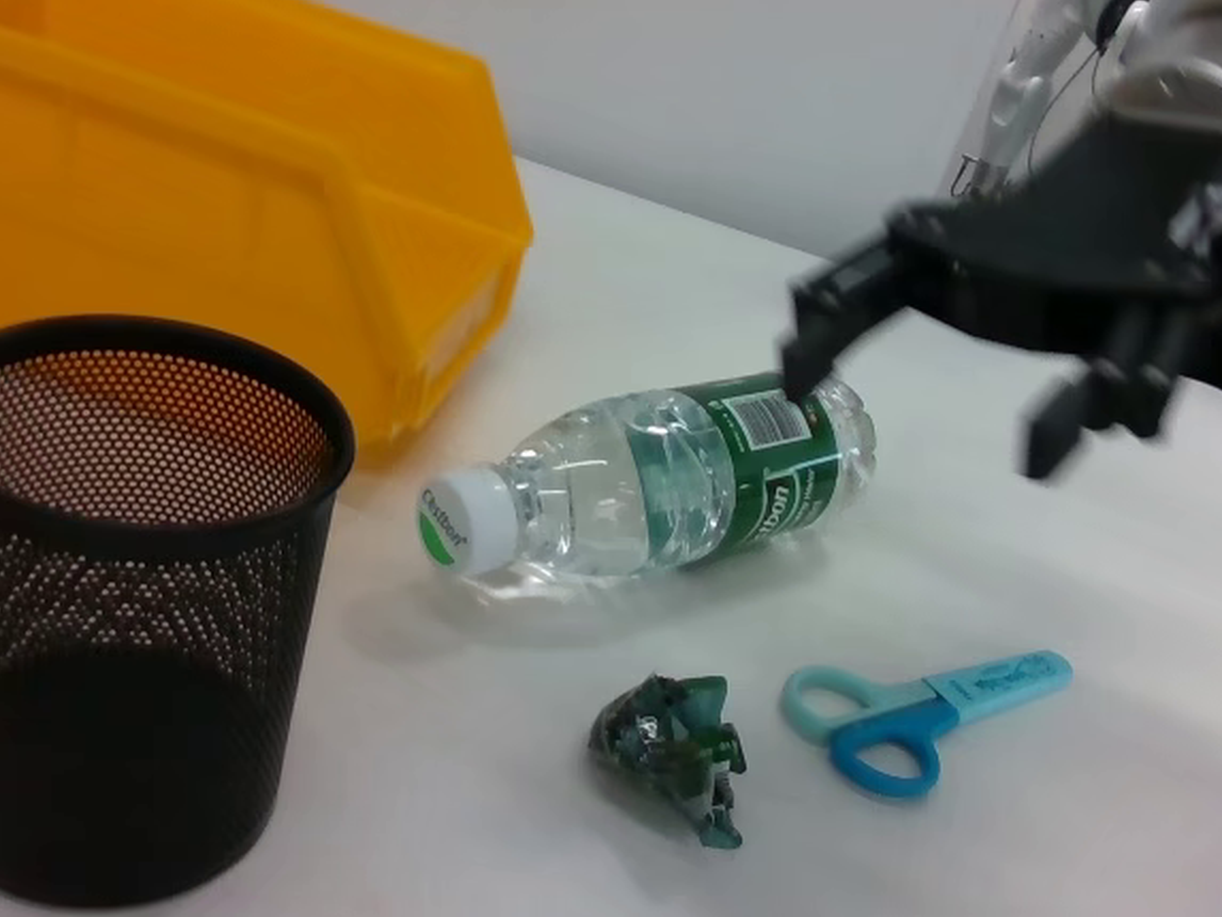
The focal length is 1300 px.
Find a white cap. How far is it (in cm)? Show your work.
Position in the image: (465, 515)
Opposite edges: (453, 471), (483, 571)
Size in pixels = √((483 - 453)² + (571 - 471)²) = 104 px
Real size ≈ 3.1 cm
Depth = focal length × real size / size in pixels = 1300 × 3.1 / 104 = 38.8 cm
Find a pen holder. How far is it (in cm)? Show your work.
Position in the image: (135, 472)
Opposite edges: (136, 318), (136, 903)
Size in pixels = 903 - 318 = 585 px
Real size ≈ 12.7 cm
Depth = focal length × real size / size in pixels = 1300 × 12.7 / 585 = 28.2 cm
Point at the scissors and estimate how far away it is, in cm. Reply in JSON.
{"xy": [911, 713], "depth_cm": 39.9}
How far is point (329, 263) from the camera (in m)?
0.39
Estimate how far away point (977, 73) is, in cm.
74.0
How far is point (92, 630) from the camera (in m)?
0.24
